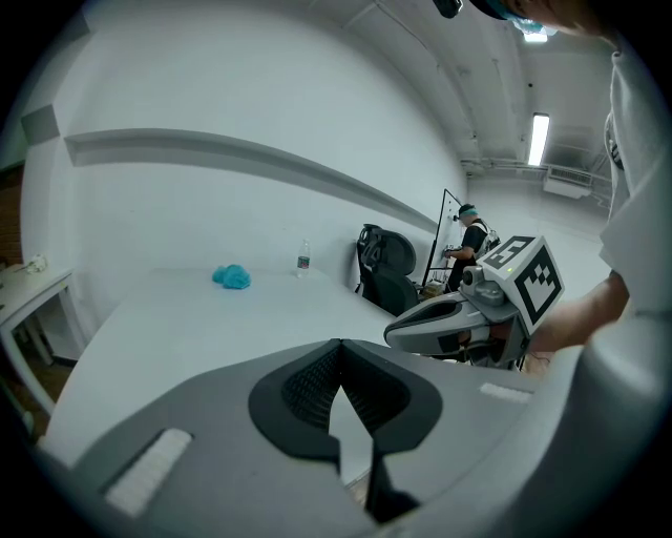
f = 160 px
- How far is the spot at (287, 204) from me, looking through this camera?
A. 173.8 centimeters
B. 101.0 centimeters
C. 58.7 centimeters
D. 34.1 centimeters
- B
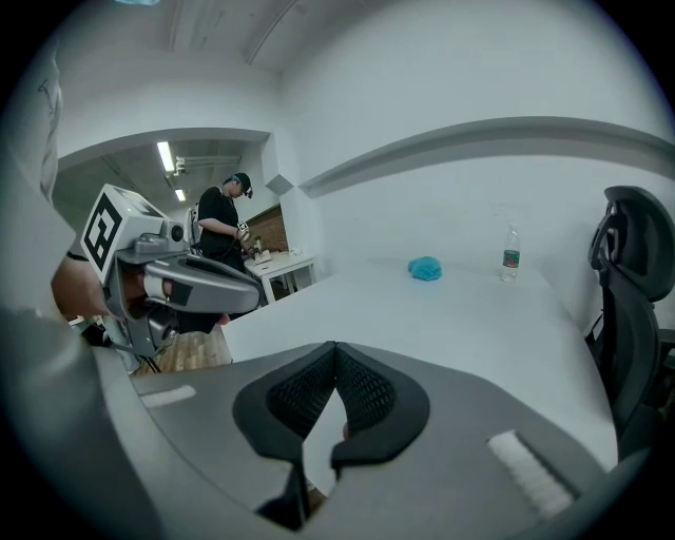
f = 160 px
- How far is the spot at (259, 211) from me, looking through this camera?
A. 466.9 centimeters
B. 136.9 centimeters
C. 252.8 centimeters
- C
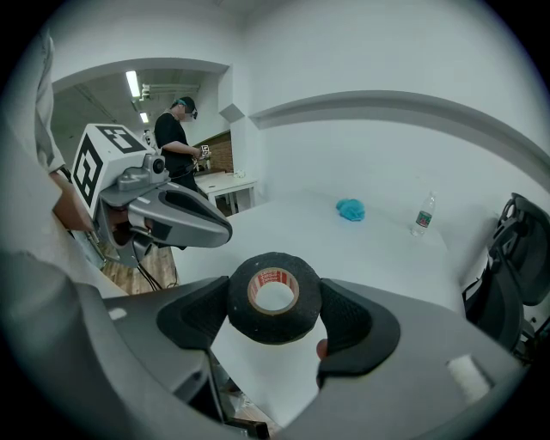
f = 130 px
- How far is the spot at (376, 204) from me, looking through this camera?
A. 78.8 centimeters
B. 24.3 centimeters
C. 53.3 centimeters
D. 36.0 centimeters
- A
